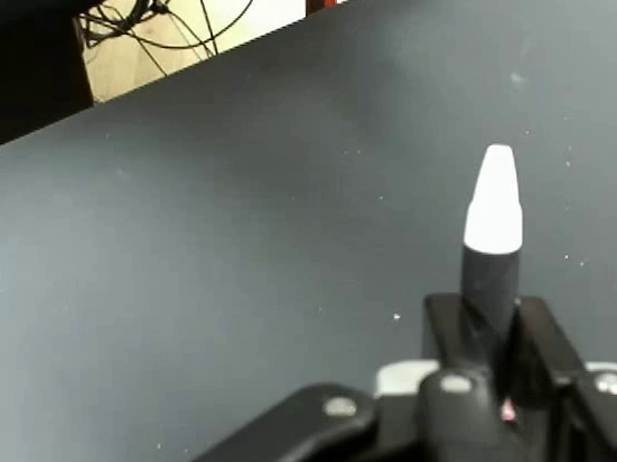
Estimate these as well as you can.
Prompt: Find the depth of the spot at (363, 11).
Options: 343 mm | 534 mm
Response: 534 mm

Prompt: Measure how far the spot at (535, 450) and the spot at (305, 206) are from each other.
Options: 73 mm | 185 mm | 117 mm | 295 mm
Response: 295 mm

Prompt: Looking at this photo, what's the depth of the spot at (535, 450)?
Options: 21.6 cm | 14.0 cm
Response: 14.0 cm

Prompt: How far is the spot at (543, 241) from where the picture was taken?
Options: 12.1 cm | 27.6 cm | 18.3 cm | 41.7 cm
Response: 41.7 cm

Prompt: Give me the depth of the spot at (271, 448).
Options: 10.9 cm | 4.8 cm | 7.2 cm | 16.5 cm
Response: 10.9 cm

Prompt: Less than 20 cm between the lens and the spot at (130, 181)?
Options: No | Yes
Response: No

